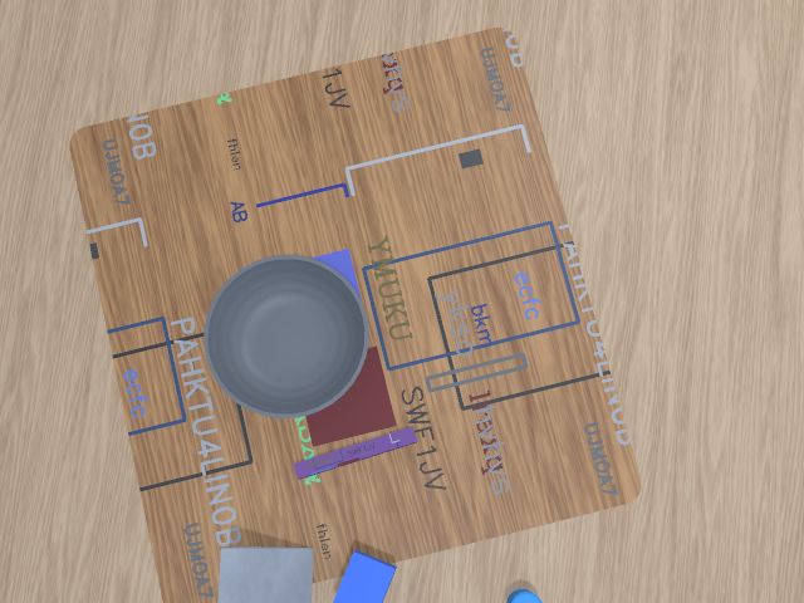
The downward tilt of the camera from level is 79 degrees.
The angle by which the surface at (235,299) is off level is 50 degrees.
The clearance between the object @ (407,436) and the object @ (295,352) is 1.3 inches.
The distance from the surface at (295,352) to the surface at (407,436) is 4.1 inches.
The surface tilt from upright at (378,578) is 90 degrees.
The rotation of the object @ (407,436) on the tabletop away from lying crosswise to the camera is 17 degrees.
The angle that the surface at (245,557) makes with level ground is 61 degrees.
